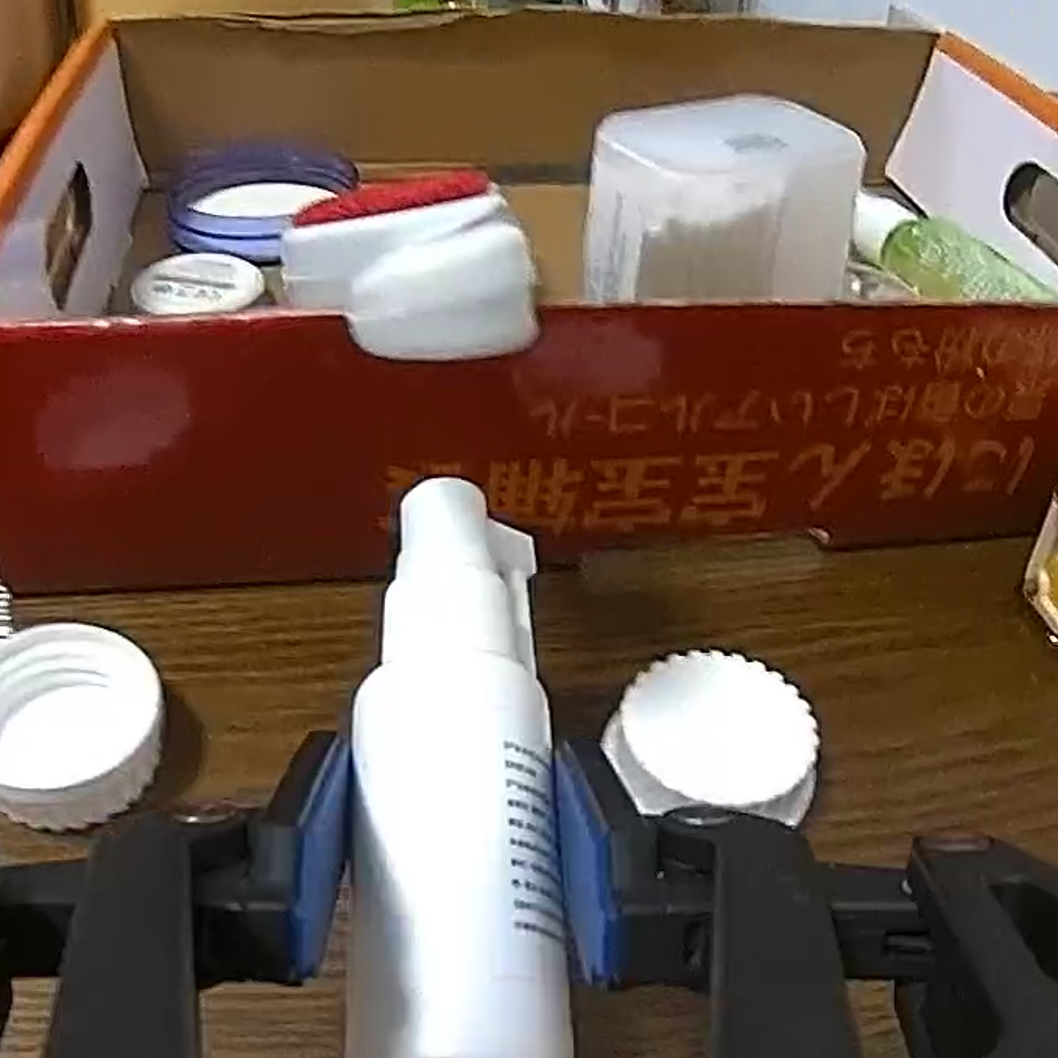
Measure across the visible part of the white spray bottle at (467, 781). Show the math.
Actual size ≈ 2.5 cm
Opposite edges: (352, 781), (553, 781)
Size in pixels = 553 − 352 = 201 px
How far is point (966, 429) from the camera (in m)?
0.246
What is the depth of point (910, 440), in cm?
24.5
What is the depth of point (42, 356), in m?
0.208
